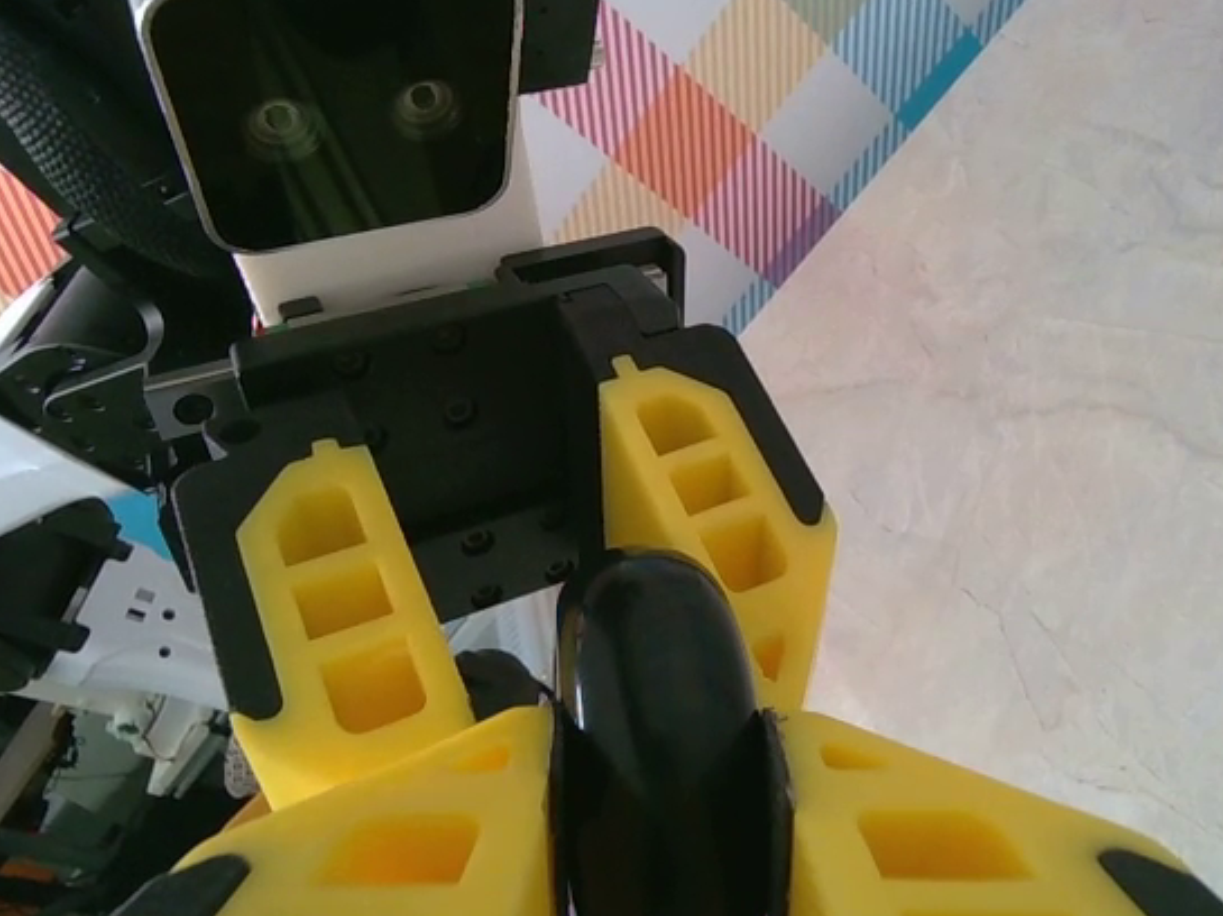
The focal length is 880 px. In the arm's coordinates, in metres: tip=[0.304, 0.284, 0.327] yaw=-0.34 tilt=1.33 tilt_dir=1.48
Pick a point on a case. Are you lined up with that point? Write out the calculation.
Case: pixel (654, 717)
Spot straight below the gripper: (667, 760)
Offset right in the image ≈ 0.009 m
Offset up in the image ≈ -0.001 m
Image right, in the arm's axes = (cos(yaw), sin(yaw)) = (cos(-0.34), sin(-0.34)) = (0.943, -0.333)
Image up, in the arm's axes = (-sin(yaw), cos(yaw)) = (0.333, 0.943)
Move = offset right * image right + offset up * image up = 0.009 * (0.943, -0.333) + (-0.001) * (0.333, 0.943) = (0.008, -0.004) m
New position = tip + move = (0.304, 0.284) + (0.008, -0.004) = (0.312, 0.280) m
Length of the move = sqrt(0.008^2 + (-0.004)^2) = 0.009 m
Lined up (within 0.02 m)? 0.009 < 0.02, so yes
